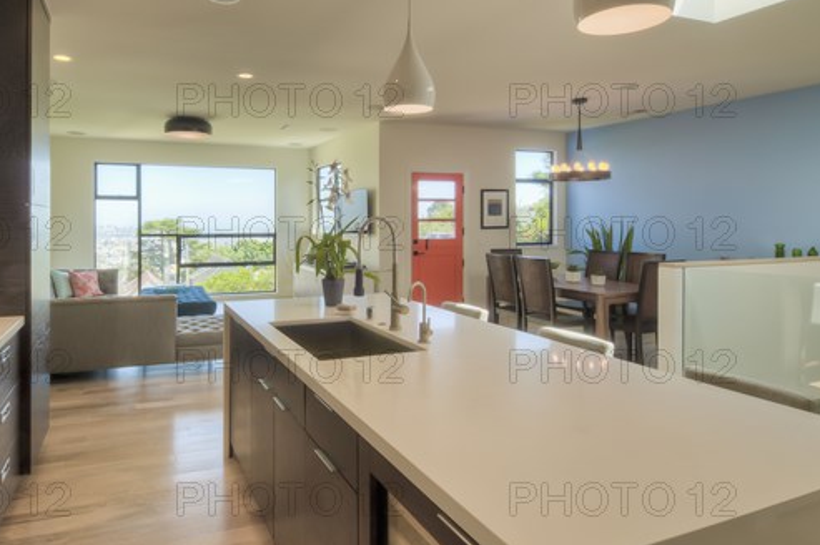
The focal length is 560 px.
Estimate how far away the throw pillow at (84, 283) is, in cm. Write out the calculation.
Opposite edges: (70, 283), (99, 283)
True size ≈ 31.6 cm
Size in the image = 99 − 70 = 29 px
Distance from the camera = focal length × true size / size in the image = 560 × 31.6 / 29 = 610.2 cm
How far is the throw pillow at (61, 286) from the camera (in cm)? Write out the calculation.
Opposite edges: (59, 269), (64, 298)
True size ≈ 30.6 cm
Size in the image = √((64 − 59)² + (298 − 269)²) = 29 px
Distance from the camera = focal length × true size / size in the image = 560 × 30.6 / 29 = 590.9 cm
